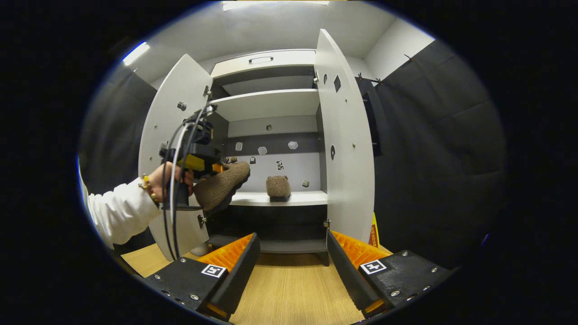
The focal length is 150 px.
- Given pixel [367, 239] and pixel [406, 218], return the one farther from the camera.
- Out of pixel [367, 239] and pixel [406, 218], the one further from the camera is pixel [406, 218].
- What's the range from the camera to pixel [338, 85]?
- The estimated depth of pixel [338, 85] from the camera is 247 mm.
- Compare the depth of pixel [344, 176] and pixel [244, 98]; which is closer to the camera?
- Between pixel [244, 98] and pixel [344, 176], the nearer to the camera turns out to be pixel [344, 176].
